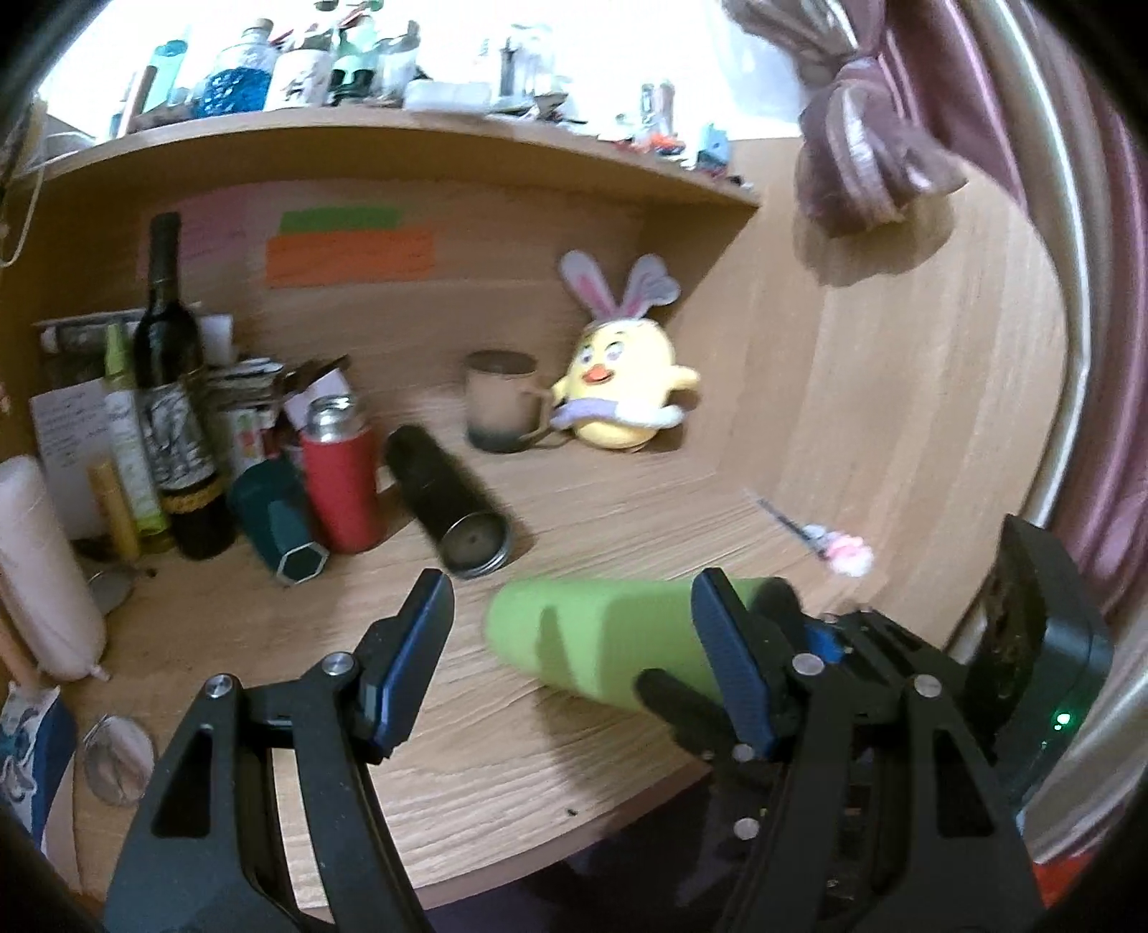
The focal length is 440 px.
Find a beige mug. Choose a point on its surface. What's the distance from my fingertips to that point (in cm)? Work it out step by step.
Where the fingertips would meet: pixel (571, 581), depth ≈ 13.1 cm
Beige mug: pixel (502, 408), depth ≈ 52.4 cm
Forward = object depth - fingertip depth = 52.4 - 13.1 = 39.3 cm
Right of the fingertips ≈ -8.4 cm
Down from the fingertips ≈ -10.5 cm
Distance = √(forward² + right² + down²) = √(39.3² + (-8.4)² + (-10.5)²) = 41.5 cm
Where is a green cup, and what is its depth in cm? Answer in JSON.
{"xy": [595, 635], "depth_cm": 17.3}
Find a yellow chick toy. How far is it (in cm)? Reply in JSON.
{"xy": [621, 388], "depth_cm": 53.9}
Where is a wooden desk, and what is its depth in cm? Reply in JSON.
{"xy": [502, 733], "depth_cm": 21.8}
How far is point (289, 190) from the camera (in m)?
0.345
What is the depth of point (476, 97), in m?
0.222
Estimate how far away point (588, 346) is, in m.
0.572
